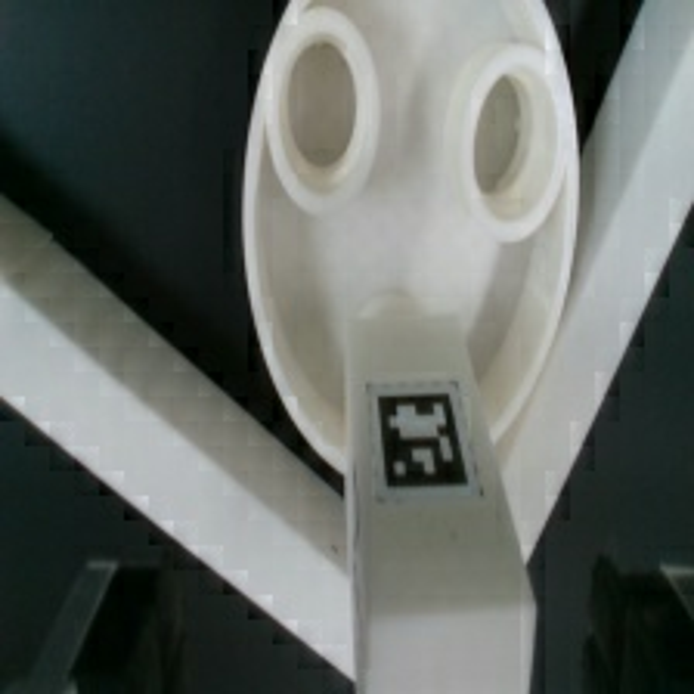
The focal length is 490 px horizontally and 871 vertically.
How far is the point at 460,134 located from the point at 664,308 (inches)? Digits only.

4.0

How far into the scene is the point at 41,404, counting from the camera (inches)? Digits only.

5.8

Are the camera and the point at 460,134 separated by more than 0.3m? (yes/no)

No

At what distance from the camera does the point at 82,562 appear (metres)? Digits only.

0.192

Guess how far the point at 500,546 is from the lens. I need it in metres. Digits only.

0.108

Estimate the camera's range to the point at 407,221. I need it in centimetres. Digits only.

17.1

